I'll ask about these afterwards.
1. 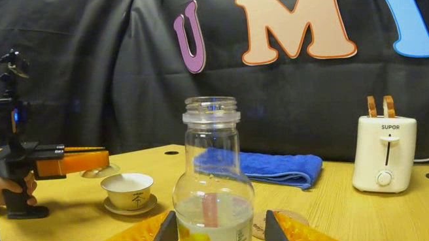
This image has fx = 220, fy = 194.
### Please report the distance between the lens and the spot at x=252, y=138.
Approx. 72cm

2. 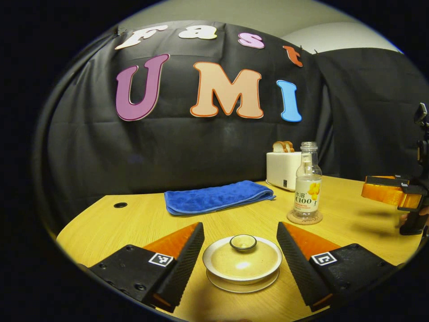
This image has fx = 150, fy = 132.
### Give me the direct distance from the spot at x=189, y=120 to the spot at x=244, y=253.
Approx. 55cm

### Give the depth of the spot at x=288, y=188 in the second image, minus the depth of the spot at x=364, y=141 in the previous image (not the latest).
15cm

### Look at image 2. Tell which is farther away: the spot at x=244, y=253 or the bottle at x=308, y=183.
The bottle at x=308, y=183

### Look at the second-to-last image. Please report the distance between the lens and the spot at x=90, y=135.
Approx. 95cm

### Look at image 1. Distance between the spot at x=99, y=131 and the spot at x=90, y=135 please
Approx. 6cm

